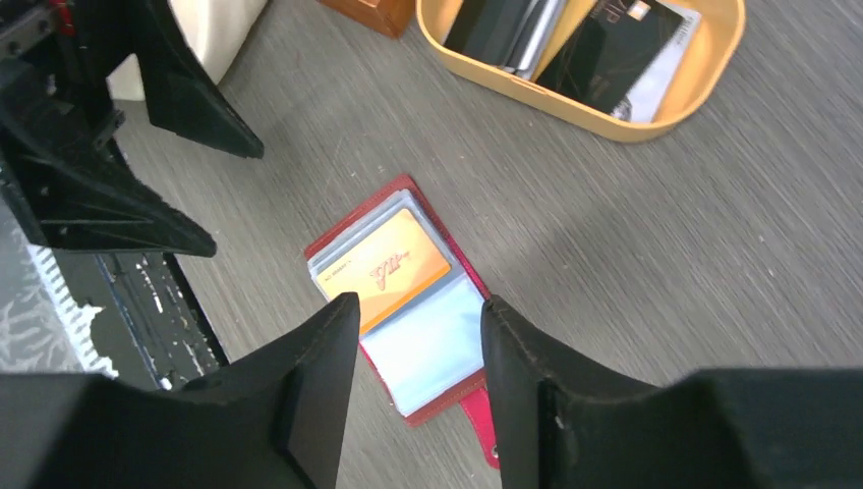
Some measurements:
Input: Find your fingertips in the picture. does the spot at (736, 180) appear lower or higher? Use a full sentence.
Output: The spot at (736, 180) is higher in the picture.
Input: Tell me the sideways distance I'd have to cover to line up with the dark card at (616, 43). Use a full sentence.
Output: For the fingers to line up with the dark card at (616, 43), the hand should shift 127 millimetres to the right.
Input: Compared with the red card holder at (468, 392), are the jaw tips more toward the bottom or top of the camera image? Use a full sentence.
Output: The jaw tips are nearer the top of the camera image than the red card holder at (468, 392).
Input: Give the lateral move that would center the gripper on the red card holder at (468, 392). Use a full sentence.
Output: The side offset from the fingertips to the red card holder at (468, 392) works out to 33 millimetres to the right.
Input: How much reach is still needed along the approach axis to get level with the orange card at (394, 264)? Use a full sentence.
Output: Along the tool axis, the orange card at (394, 264) sits beyond the tool tip by 108 millimetres.
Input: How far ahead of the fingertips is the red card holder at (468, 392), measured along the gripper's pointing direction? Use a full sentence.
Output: Projected onto the approach axis, the distance from the fingertips to the red card holder at (468, 392) comes to 40 millimetres.
